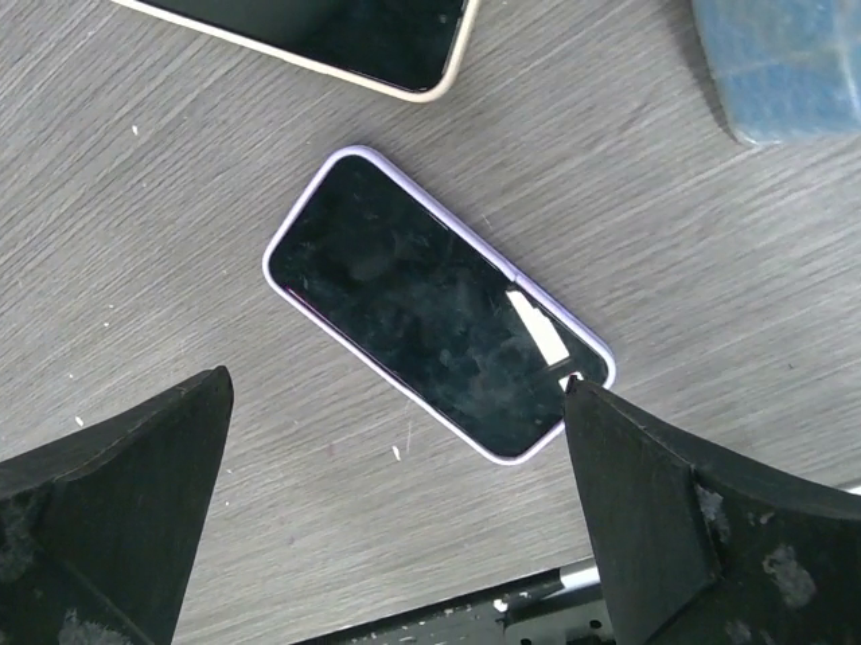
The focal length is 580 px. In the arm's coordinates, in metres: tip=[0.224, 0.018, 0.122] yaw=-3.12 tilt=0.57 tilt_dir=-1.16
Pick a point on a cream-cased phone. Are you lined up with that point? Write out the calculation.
Cream-cased phone: pixel (330, 27)
Spot straight below the gripper: (455, 279)
Offset right in the image: about -0.050 m
Offset up in the image: about 0.096 m
Image right, in the arm's axes = (cos(yaw), sin(yaw)) = (cos(-3.12), sin(-3.12)) = (-1.000, -0.022)
Image up, in the arm's axes = (-sin(yaw), cos(yaw)) = (0.022, -1.000)
Move = offset right * image right + offset up * image up = -0.050 * (-1.000, -0.022) + 0.096 * (0.022, -1.000) = (0.052, -0.095) m
New position = tip + move = (0.224, 0.018) + (0.052, -0.095) = (0.276, -0.077) m
Length of the move = sqrt(0.052^2 + (-0.095)^2) = 0.108 m
Lined up (within 0.02 m)? 0.108 >= 0.02, so no
